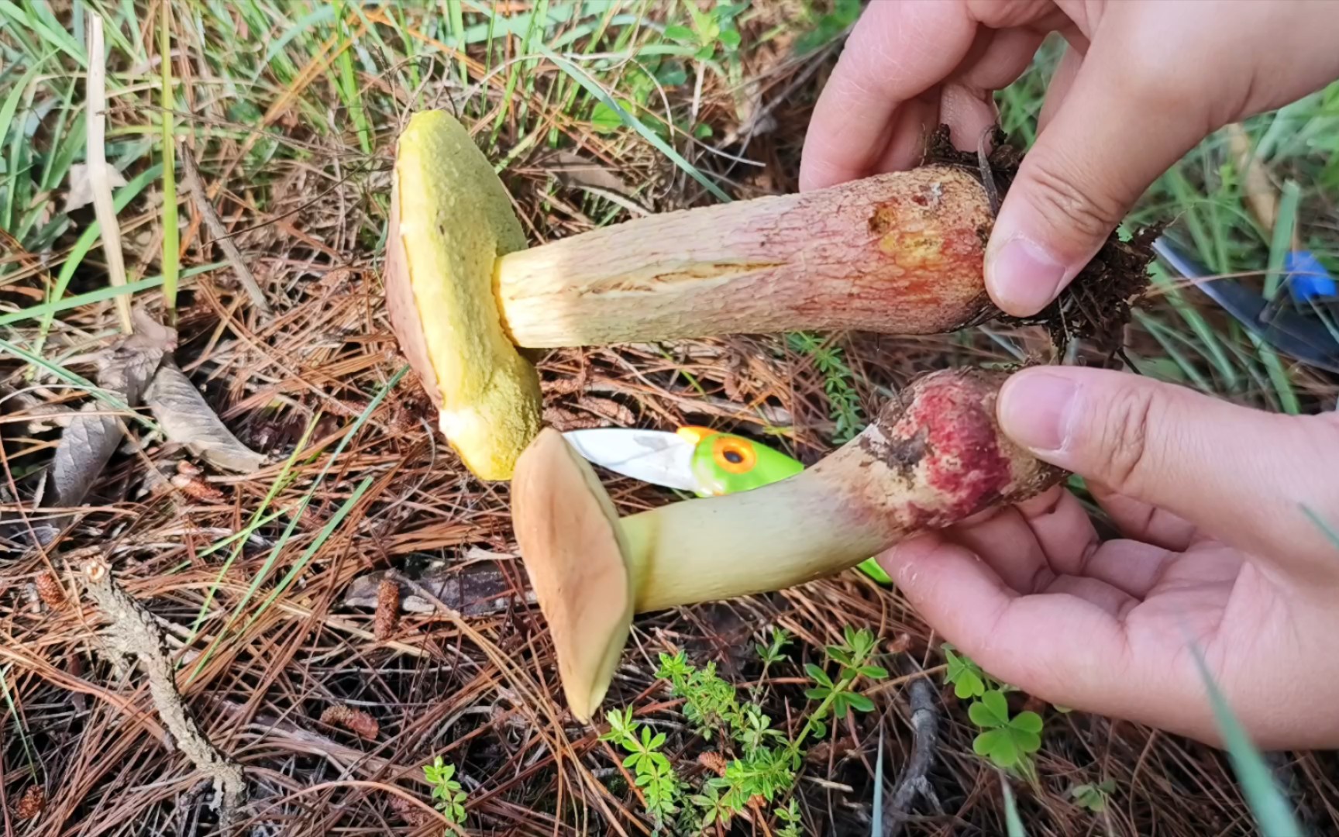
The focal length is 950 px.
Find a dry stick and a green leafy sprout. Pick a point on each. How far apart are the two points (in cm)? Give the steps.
Dry stick: at (101, 167), depth ~ 25.4 cm
Green leafy sprout: at (738, 738), depth ~ 21.2 cm
Difference across the image ~ 21.8 cm
Depth difference = 25.4 - 21.2 = 4.2 cm
Straight-line distance = sqrt(difference across the image**2 + depth difference**2) = sqrt(21.8**2 + 4.2**2) = 22.2 cm
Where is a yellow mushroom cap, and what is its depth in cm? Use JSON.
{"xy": [458, 294], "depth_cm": 19.5}
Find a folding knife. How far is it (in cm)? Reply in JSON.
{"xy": [693, 463], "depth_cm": 24.6}
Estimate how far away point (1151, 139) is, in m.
0.169
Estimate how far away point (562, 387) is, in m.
0.265
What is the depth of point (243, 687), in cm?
22.4
